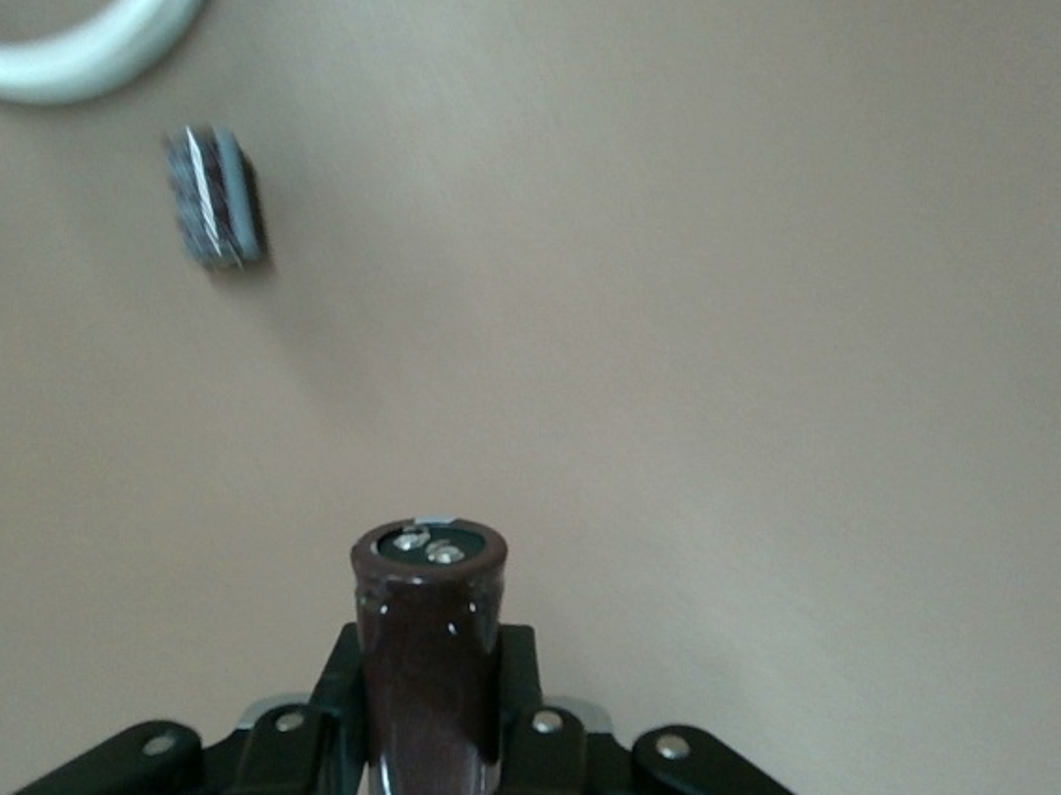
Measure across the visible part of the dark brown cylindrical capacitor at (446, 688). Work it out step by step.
Real size: about 2.5 cm
Edges: (365, 688), (498, 688)
Size in pixels = 498 - 365 = 133 px
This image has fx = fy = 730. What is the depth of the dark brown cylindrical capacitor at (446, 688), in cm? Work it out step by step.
Depth = focal length * real size / size in pixels = 730 * 2.5 / 133 = 13.7 cm
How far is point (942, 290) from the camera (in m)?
0.305
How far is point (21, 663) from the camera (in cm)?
33.9
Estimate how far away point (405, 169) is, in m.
0.308
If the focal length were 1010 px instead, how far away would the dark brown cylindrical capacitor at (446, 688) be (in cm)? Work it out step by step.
Depth = focal length * real size / size in pixels = 1010 * 2.5 / 133 = 19.0 cm
